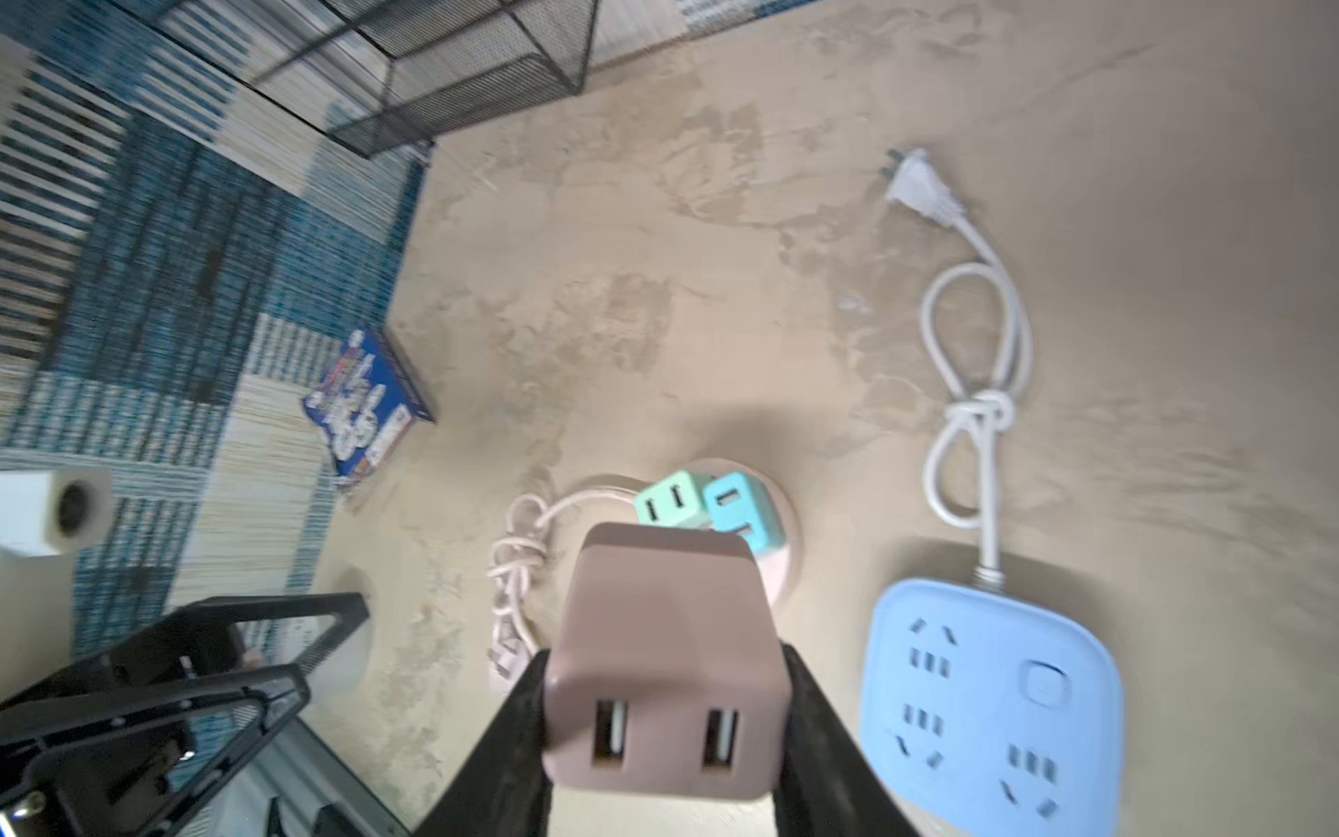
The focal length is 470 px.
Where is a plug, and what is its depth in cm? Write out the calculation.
Position in the image: (667, 678)
Edge pixels: (550, 652), (786, 669)
Size in pixels = √((786 − 550)² + (669 − 652)²) = 237 px
Real size ≈ 3.8 cm
Depth = focal length × real size ÷ size in pixels = 470 × 3.8 ÷ 237 = 7.5 cm
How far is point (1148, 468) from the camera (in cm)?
22.8
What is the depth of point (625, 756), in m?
0.075
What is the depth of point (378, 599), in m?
0.496
